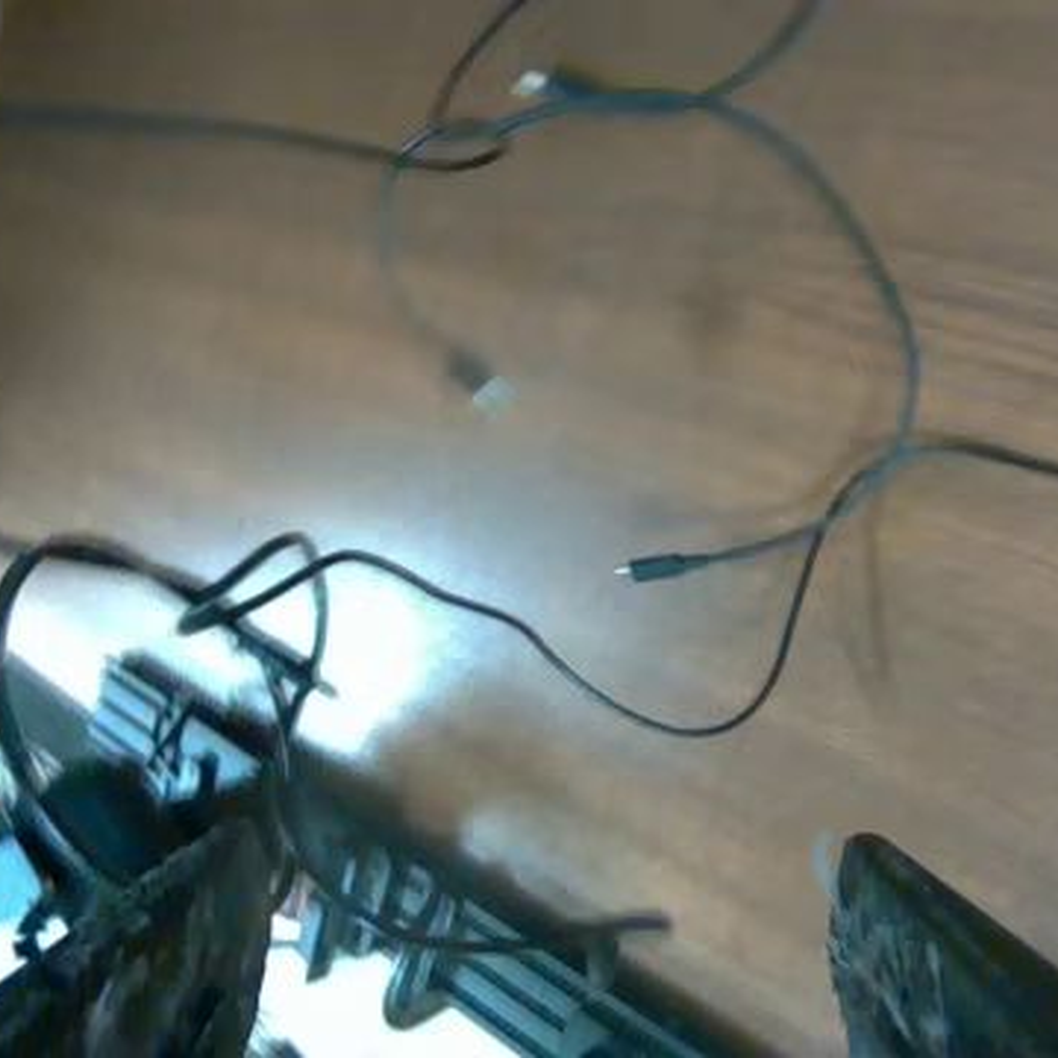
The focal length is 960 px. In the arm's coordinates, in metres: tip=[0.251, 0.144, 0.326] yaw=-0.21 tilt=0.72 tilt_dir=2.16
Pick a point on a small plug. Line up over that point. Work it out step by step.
Small plug: at (656, 568)
Spot straight below the gripper: (1011, 652)
Offset right in the picture ~ -0.158 m
Offset up in the picture ~ 0.033 m
Picture right, in the arm's axes = (cos(yaw), sin(yaw)) = (cos(-0.21), sin(-0.21)) = (0.978, -0.208)
Picture up, in the arm's axes = (-sin(yaw), cos(yaw)) = (0.208, 0.978)
Move = offset right * picture right + offset up * picture up = -0.158 * (0.978, -0.208) + 0.033 * (0.208, 0.978) = (-0.148, 0.065) m
Target = tip + move = (0.251, 0.144) + (-0.148, 0.065) = (0.103, 0.209) m
Distance to move = sqrt((-0.148)**2 + 0.065**2) = 0.162 m
Lined up before moving (within 0.02 m)? 0.162 >= 0.02, so no
